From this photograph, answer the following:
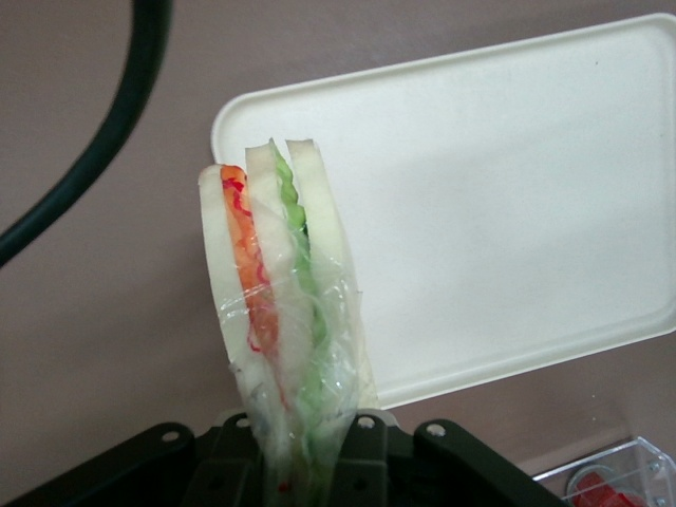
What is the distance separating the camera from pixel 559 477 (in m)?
0.394

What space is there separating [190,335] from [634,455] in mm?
433

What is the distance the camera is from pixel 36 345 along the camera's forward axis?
31.1 cm

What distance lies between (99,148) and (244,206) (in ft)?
0.469

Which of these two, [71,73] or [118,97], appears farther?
[71,73]

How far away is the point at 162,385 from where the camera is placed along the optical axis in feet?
1.081

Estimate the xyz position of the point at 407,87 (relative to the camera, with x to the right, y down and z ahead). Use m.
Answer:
(0.050, -0.129, 0.307)

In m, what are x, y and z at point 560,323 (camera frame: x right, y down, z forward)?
(0.194, 0.057, 0.361)

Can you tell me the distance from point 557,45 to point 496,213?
0.135 metres

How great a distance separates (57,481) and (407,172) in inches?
11.02

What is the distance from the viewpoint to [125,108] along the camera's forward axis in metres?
0.219

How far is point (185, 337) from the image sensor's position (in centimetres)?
32.4

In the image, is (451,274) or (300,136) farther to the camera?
(451,274)

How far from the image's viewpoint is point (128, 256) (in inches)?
12.10

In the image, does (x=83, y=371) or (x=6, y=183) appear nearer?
(x=6, y=183)

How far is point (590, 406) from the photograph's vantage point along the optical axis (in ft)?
1.256

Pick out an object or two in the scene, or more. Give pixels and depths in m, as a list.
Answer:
- tray (506, 211): 0.335 m
- sandwich (280, 318): 0.119 m

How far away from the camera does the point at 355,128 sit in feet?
1.008
